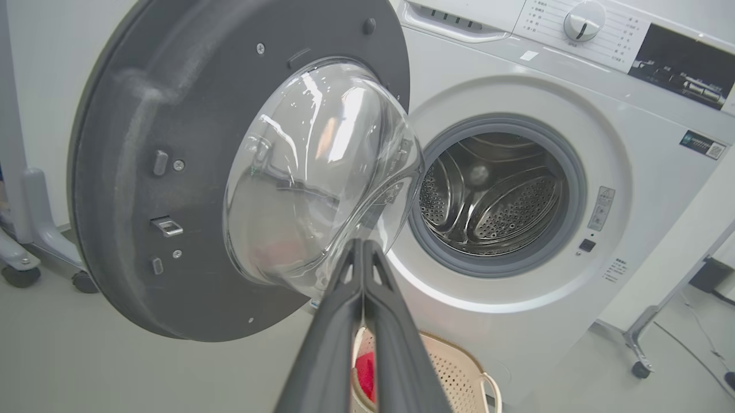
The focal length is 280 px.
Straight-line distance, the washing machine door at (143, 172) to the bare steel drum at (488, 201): 86 cm.
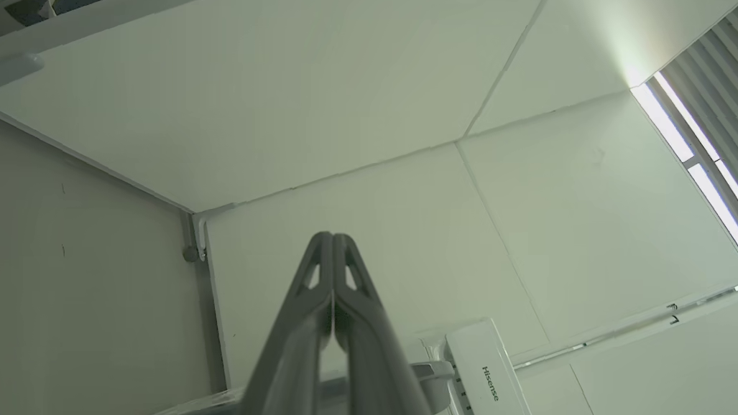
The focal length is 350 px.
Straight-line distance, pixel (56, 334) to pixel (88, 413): 16 cm.
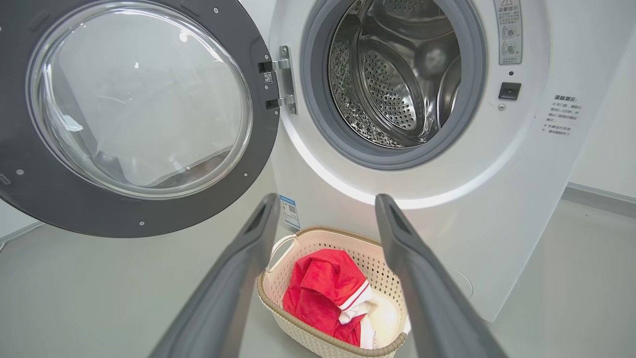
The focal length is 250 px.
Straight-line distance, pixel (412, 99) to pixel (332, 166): 37 cm.
